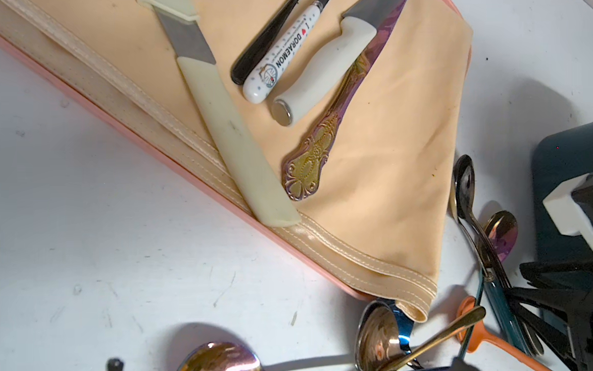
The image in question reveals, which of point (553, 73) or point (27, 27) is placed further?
point (553, 73)

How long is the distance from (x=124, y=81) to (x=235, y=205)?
80mm

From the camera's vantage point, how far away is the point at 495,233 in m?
0.314

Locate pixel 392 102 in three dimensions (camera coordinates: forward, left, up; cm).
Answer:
(27.0, -7.5, 6.1)

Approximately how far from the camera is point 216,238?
19.0 cm

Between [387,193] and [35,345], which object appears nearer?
[35,345]

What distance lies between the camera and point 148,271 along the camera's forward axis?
0.556 ft

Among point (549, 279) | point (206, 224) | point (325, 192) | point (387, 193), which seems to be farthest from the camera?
point (549, 279)

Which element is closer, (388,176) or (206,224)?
(206,224)

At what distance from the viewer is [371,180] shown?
0.809ft

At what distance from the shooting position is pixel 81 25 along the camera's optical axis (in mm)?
162

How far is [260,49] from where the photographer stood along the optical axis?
8.33 inches

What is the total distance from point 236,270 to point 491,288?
0.241 meters

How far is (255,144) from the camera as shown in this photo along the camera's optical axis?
19.1 centimetres

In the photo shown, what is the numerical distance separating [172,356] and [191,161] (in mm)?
93

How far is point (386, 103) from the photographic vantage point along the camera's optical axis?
10.53 inches

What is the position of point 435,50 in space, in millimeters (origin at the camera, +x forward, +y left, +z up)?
(294, -119, 107)

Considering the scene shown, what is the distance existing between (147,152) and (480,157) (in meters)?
0.304

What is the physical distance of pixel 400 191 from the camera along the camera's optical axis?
0.252 meters

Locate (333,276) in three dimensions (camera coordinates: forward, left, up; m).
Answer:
(0.211, -0.023, -0.053)

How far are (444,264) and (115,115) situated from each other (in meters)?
0.263

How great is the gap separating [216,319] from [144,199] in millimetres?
71

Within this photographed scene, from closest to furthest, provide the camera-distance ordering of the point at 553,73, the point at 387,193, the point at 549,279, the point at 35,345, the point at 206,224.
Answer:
the point at 35,345 < the point at 206,224 < the point at 387,193 < the point at 549,279 < the point at 553,73
